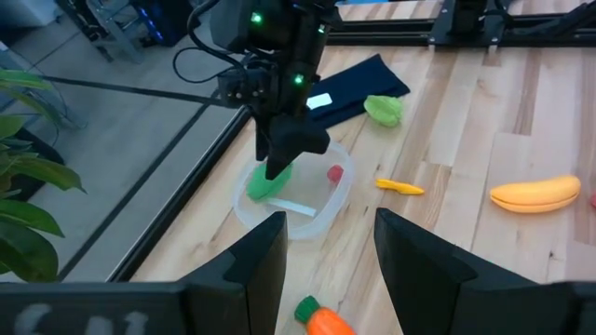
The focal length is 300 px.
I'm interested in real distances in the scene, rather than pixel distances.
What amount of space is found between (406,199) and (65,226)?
2.308 metres

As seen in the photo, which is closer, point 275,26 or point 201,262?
point 275,26

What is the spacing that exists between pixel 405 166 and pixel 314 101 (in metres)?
0.233

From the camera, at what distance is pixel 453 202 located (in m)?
0.404

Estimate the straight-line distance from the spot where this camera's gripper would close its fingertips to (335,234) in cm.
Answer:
32.6

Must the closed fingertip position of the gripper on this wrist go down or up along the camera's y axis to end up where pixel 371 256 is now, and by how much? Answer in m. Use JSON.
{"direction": "down", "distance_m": 0.093}

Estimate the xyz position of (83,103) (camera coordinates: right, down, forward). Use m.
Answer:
(-2.207, -0.680, 3.028)

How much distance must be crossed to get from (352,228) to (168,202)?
0.331 metres

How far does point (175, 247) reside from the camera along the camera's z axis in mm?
493

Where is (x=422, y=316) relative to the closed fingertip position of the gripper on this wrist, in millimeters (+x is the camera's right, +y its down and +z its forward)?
(19, 16, -37)

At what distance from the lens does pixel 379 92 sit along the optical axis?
1.853 feet

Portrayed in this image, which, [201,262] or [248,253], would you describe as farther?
[201,262]

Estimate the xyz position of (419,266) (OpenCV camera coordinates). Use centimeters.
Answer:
(2.9, 2.3, 7.2)

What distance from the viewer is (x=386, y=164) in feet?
1.555

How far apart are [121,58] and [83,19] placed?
52.6 cm

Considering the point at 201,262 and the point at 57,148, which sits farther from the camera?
the point at 57,148

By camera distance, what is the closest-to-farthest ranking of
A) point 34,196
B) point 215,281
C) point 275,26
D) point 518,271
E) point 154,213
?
point 215,281 < point 275,26 < point 518,271 < point 154,213 < point 34,196

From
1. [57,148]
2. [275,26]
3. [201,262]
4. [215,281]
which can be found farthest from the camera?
[57,148]

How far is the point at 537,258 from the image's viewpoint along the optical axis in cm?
33.6

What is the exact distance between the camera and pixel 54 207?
6.991ft

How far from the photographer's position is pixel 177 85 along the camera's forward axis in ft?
8.903

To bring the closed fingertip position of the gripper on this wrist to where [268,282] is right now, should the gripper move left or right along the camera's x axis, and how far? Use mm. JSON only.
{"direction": "left", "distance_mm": 18}

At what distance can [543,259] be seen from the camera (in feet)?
1.096

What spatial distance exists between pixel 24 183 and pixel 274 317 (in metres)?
2.940

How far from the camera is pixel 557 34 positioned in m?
0.513

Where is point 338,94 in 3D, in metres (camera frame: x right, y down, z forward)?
(0.074, -0.151, 0.596)

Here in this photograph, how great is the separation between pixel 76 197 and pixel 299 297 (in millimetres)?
2347
